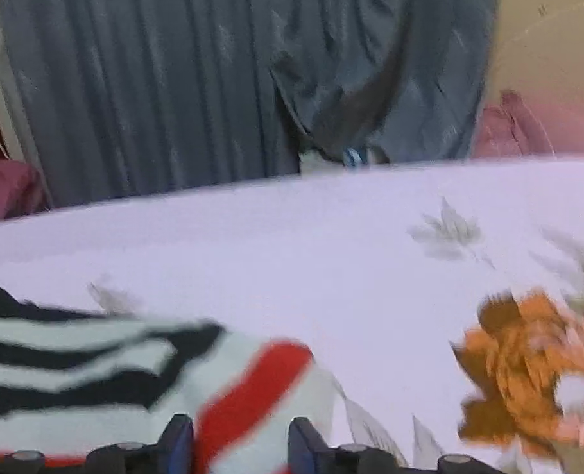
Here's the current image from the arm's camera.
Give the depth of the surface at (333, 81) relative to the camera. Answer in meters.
1.291 m.
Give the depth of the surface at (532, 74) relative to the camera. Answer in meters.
1.375 m.
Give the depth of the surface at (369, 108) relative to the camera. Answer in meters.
1.294 m.
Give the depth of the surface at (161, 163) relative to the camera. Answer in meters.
1.474 m.
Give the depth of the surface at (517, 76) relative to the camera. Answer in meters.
1.382 m.
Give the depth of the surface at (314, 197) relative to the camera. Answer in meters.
0.387 m.
